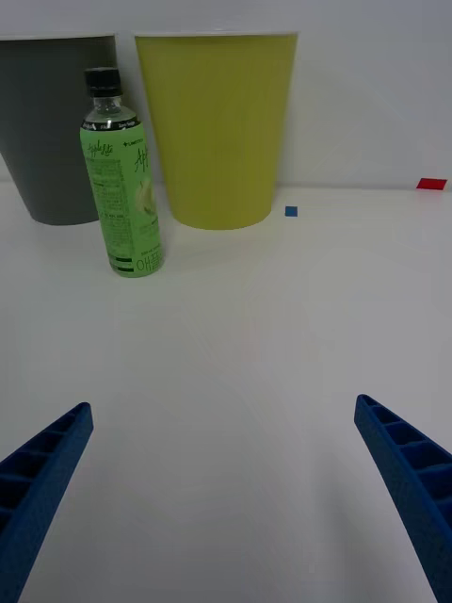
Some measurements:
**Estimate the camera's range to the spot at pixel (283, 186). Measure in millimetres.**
Maybe 660 millimetres.

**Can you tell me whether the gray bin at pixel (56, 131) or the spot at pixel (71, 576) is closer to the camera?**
The nearer one is the spot at pixel (71, 576).

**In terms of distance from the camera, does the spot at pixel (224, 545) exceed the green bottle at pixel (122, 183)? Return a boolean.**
False

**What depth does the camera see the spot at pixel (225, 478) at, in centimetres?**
About 23.8 centimetres.

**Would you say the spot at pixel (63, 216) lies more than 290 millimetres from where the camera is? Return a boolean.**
True

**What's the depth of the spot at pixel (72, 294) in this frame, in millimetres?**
The camera is 405 millimetres from the spot at pixel (72, 294).

